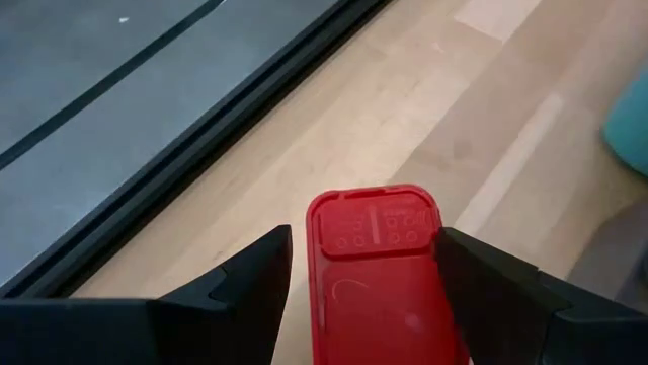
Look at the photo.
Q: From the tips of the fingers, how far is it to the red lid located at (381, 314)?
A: Roughly 2.3 cm.
